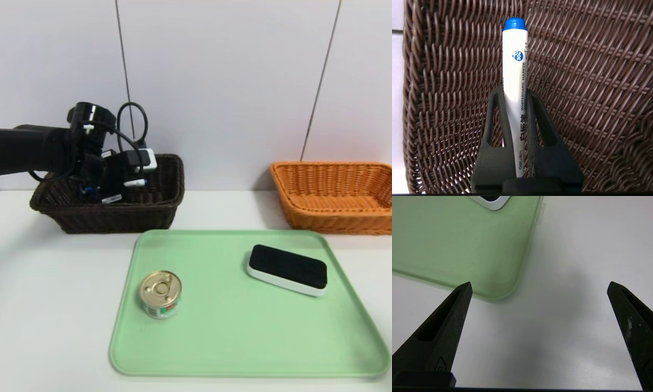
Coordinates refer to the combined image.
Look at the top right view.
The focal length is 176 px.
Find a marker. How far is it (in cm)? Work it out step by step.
Pixel: (515, 81)
Edges: (504, 97), (525, 97)
Size in pixels = 525 − 504 = 21 px
Actual size ≈ 1.5 cm
Depth = focal length × actual size ÷ size in pixels = 176 × 1.5 ÷ 21 = 12.6 cm
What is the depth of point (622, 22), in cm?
12.1
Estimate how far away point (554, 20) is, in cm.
15.1
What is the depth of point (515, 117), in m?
0.13
